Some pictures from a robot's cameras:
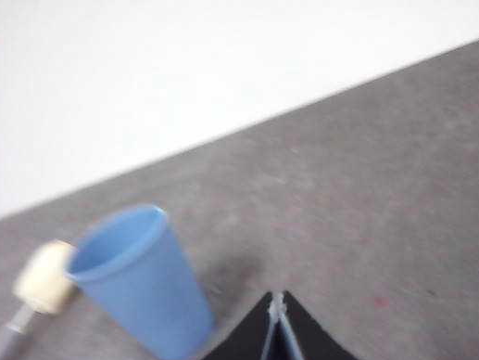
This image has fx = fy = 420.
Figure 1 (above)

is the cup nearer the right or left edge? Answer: left
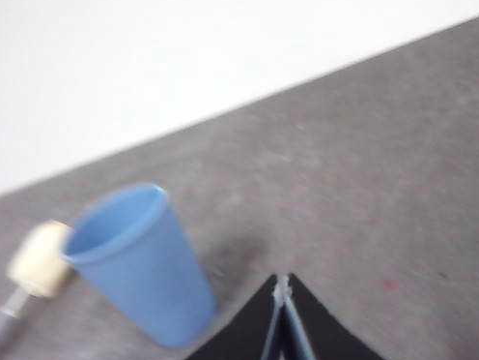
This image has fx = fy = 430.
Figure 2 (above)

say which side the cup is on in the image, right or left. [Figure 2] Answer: left
